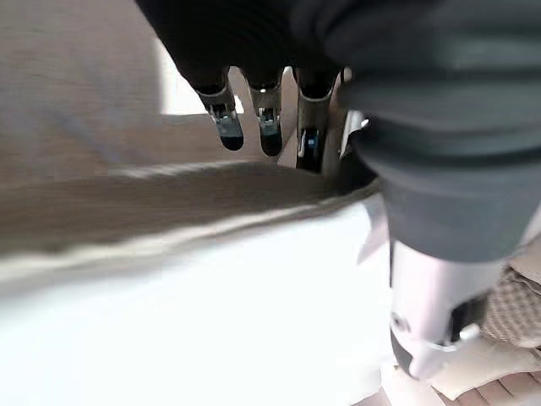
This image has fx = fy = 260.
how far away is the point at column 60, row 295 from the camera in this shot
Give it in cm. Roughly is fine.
Approximately 8 cm
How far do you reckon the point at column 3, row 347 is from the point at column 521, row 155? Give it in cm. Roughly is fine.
Approximately 17 cm
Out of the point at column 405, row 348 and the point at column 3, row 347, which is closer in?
The point at column 3, row 347
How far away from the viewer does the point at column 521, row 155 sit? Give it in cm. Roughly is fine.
Approximately 6 cm
